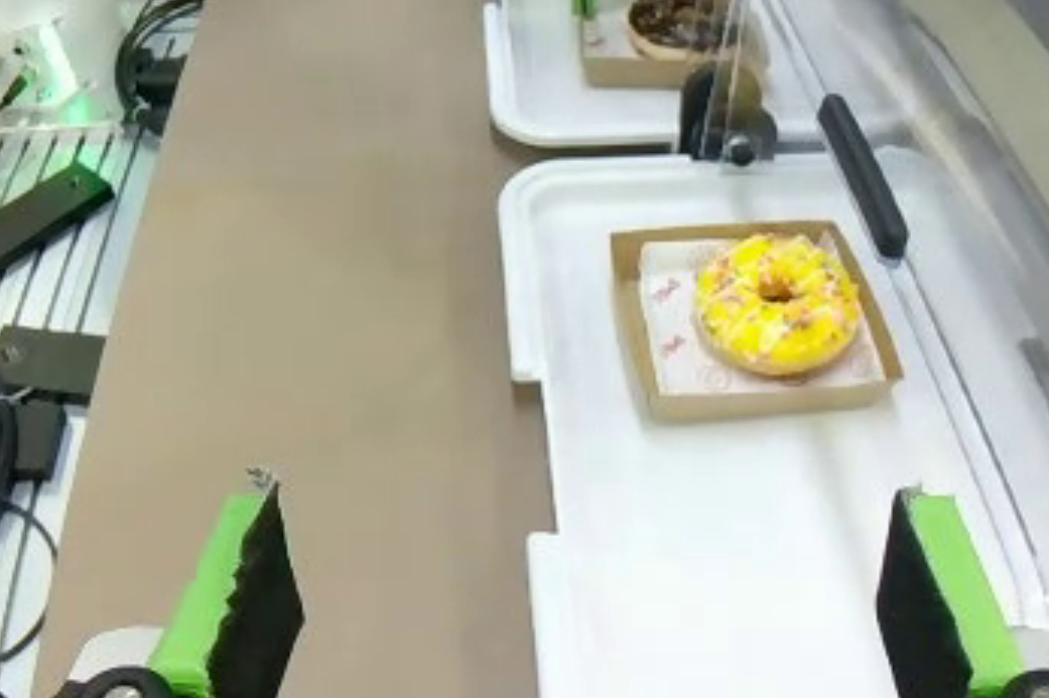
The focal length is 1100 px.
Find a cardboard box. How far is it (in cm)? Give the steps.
Position in the image: (860, 376)
Endpoints: (620, 330), (879, 309)
Apparent span = √((879 - 620)² + (330 - 309)²) = 260 px
Actual span ≈ 15.0 cm
Depth = focal length · actual span / apparent span = 1100 · 15.0 / 260 = 63.5 cm
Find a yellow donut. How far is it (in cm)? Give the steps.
Position in the image: (781, 315)
Endpoints: (696, 306), (860, 306)
Apparent span = 860 - 696 = 164 px
Actual span ≈ 9.3 cm
Depth = focal length · actual span / apparent span = 1100 · 9.3 / 164 = 62.4 cm
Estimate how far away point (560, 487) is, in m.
0.529
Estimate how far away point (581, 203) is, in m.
0.692
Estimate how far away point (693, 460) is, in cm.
55.4
